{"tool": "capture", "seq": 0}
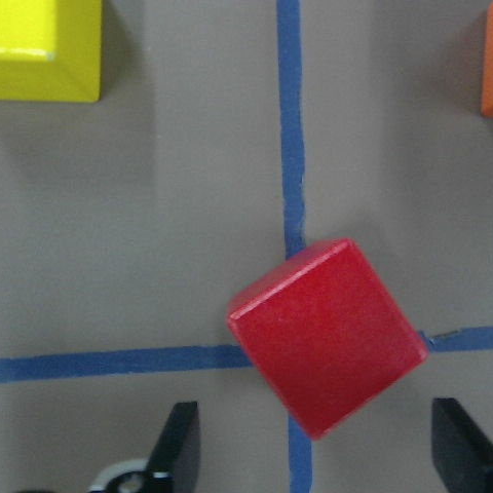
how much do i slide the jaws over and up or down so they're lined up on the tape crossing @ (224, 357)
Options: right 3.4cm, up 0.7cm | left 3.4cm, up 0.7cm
left 3.4cm, up 0.7cm
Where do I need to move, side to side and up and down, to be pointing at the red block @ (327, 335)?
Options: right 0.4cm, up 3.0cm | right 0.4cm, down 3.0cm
right 0.4cm, up 3.0cm
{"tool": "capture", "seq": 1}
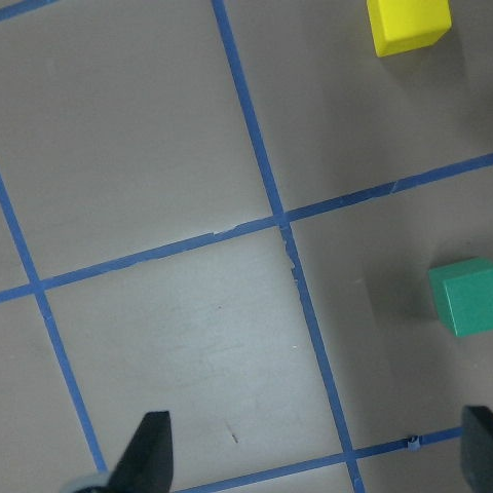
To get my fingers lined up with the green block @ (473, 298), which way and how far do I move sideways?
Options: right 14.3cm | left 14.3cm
right 14.3cm
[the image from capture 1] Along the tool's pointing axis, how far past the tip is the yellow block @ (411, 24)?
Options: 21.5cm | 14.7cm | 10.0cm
21.5cm
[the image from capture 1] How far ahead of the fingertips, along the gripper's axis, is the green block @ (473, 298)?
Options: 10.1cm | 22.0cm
22.0cm
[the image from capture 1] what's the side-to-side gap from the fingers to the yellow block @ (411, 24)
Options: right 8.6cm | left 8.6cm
right 8.6cm
